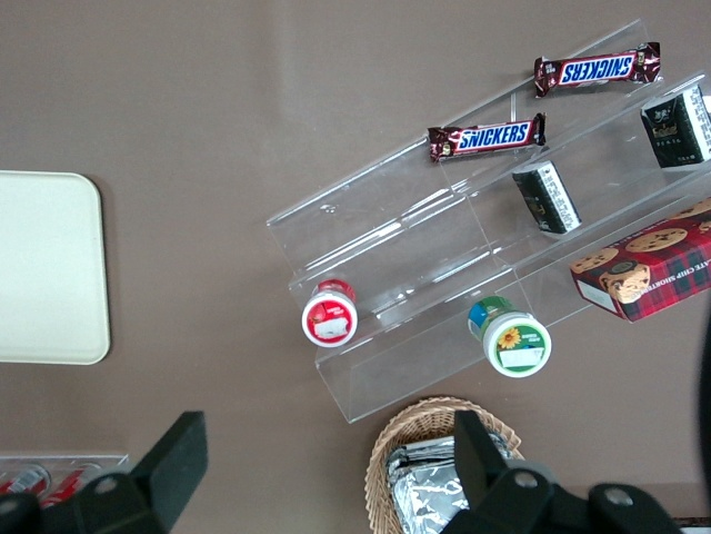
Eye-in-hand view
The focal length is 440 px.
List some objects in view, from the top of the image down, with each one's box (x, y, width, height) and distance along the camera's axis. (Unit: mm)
clear plastic organizer: [268, 78, 443, 344]; 569 mm
Snickers candy bar: [429, 113, 116, 49]; 510 mm
Snickers candy bar: [513, 161, 68, 74]; 435 mm
white jar: [302, 279, 56, 69]; 401 mm
white jar: [469, 297, 83, 81]; 353 mm
wicker basket: [365, 397, 158, 137]; 602 mm
silver foil package: [385, 433, 127, 101]; 529 mm

